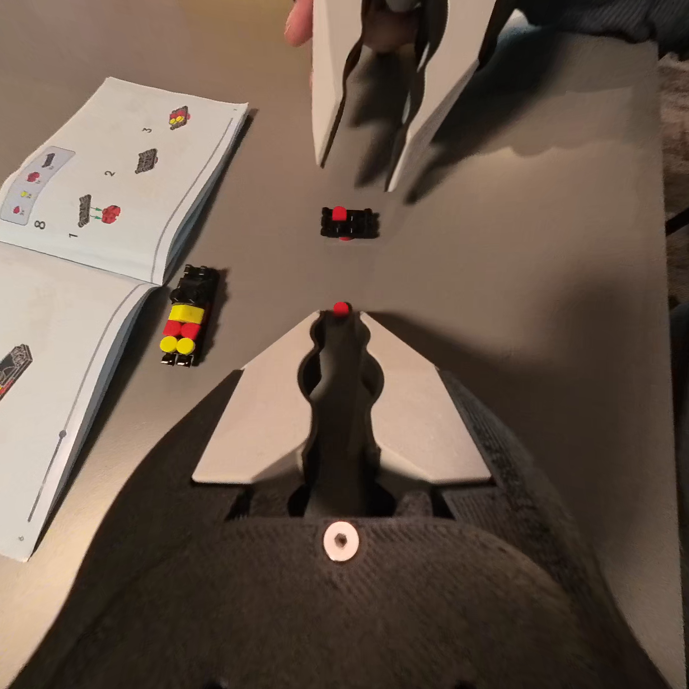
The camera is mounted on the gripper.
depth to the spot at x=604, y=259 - 0.167 m
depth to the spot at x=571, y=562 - 0.051 m
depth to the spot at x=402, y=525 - 0.052 m
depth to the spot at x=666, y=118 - 1.161 m
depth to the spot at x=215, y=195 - 0.176 m
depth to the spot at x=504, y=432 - 0.075 m
